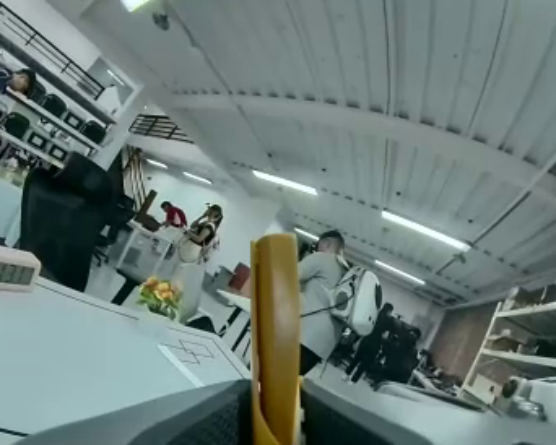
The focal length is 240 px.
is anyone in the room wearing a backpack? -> yes, someone is wearing a white backpack.
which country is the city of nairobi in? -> nairobi is in kenya.
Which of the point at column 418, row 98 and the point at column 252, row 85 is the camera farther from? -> the point at column 252, row 85
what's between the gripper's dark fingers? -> there's a long, upright yellow-orange object between them.
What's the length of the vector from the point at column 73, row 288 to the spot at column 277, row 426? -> 4.5 feet
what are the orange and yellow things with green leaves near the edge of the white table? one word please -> flowers
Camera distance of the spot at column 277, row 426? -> 0.2 feet
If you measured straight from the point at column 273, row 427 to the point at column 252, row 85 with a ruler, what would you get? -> 10.6 feet
